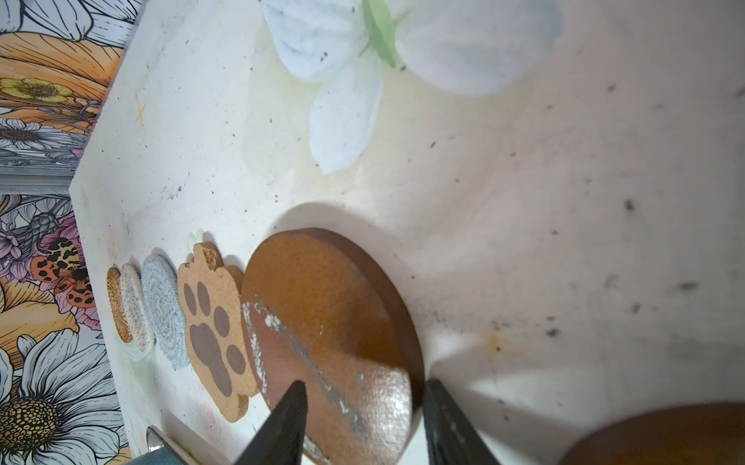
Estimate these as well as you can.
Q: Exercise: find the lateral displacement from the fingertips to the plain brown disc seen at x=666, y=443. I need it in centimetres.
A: 6.1 centimetres to the right
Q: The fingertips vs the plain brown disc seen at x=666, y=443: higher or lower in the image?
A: Higher
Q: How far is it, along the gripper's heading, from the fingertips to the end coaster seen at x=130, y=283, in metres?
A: 0.204 metres
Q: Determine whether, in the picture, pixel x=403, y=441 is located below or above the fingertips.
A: Below
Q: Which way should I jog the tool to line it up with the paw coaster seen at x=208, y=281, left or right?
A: Left
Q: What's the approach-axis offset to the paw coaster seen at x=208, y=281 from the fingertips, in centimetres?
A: 9.3 centimetres
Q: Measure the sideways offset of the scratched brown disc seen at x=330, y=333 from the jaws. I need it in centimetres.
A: 1.3 centimetres to the left
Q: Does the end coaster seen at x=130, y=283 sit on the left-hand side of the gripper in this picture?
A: Yes
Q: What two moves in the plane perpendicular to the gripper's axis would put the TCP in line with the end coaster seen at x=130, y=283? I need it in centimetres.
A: 28.1 centimetres to the left / 9.1 centimetres down
